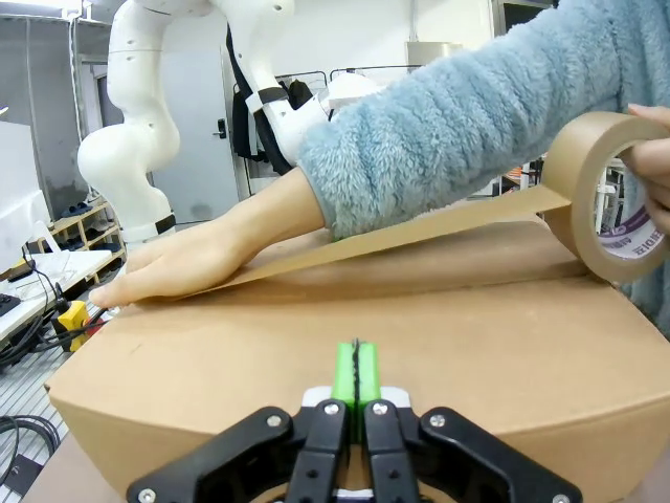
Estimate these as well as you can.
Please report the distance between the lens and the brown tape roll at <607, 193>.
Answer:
I'd say 2384 mm.
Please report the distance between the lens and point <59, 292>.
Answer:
I'd say 622 mm.
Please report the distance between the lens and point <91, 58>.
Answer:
I'd say 2769 mm.
